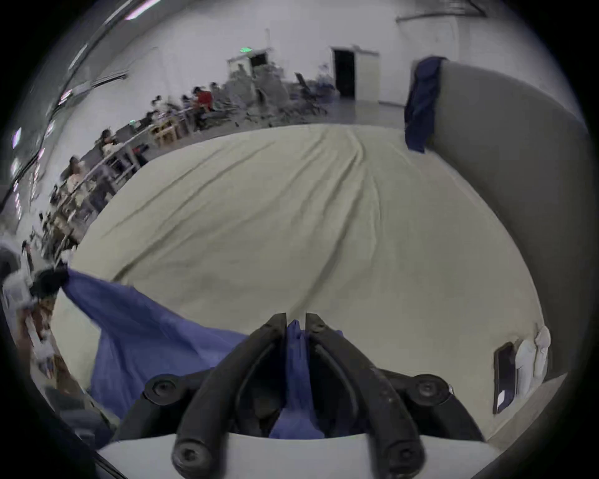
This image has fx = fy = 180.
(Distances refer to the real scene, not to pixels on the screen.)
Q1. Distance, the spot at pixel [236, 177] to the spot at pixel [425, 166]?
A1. 28.9 inches

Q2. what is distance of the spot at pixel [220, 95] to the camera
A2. 127.0 inches

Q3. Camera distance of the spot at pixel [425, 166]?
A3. 22.1 inches

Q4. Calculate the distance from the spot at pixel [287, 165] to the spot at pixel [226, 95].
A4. 200.9 inches

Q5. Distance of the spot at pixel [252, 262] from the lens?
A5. 13.2 inches

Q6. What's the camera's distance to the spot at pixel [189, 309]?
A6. 10.8 inches

